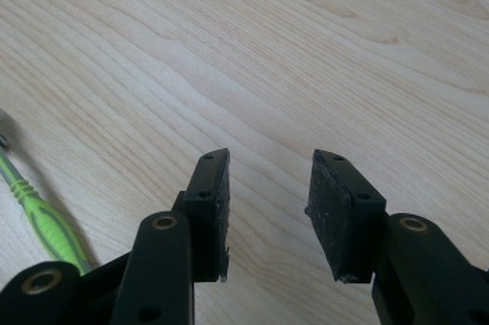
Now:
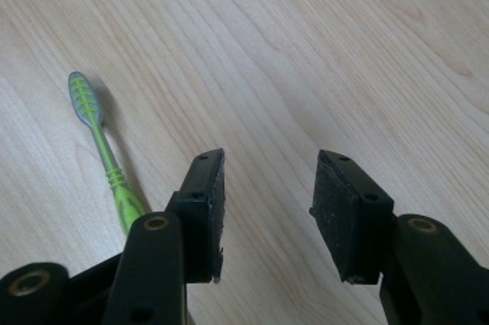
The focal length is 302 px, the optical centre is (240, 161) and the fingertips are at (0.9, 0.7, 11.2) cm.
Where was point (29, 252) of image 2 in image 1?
out of view
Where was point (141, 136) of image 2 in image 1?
[51, 149]
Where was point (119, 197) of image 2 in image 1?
[29, 207]
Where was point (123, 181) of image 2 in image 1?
[32, 191]
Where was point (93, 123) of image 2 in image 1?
out of view
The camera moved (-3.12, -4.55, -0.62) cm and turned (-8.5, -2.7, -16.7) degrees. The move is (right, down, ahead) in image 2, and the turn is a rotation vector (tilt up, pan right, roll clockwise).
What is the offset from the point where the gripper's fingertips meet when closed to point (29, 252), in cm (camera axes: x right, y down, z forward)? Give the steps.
Same point in image 1: out of view, so can't triangulate
Depth: about 15.6 cm
Right of the camera = (x - centre x) * depth / focal length = (29 - 240) * 15.6 / 302 = -10.9 cm
Down from the camera = (y - centre y) * depth / focal length = (252 - 161) * 15.6 / 302 = 4.7 cm
From the fingertips = (right, down, depth) - fingertips = (-10.9, 4.7, 15.6) - (0.9, 0.7, 11.2) = (-11.8, 4.0, 4.4) cm
Is that point where the fingertips would close? no
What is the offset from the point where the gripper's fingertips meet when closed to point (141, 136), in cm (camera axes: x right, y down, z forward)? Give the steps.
Same point in image 1: (51, 149)
Lens distortion: small
Corrected for the turn = (51, 149) rotated by (8.5, 2.7, 16.7) degrees = (83, 53)
Disparity in y = 53 - 136 = -83 px
Pixels from centre = 53 - 161 = -108 px
Depth = (focal length * move down - pixels from centre * move ahead) / disparity = (302 * (-4.55) - (-108) * (-0.62)) / (-83) = (-1374.1 - 66.96) / (-83) = -1441.06 / (-83) = 17.4 cm
Right of the camera = (x - centre x) * depth / focal length = (141 - 240) * 17.4 / 302 = -5.7 cm
Down from the camera = (y - centre y) * depth / focal length = (136 - 161) * 17.4 / 302 = -1.4 cm
From the fingertips = (right, down, depth) - fingertips = (-5.7, -1.4, 17.4) - (0.9, 0.7, 11.2) = (-6.6, -2.1, 6.2) cm
Is that point where the fingertips would close? no
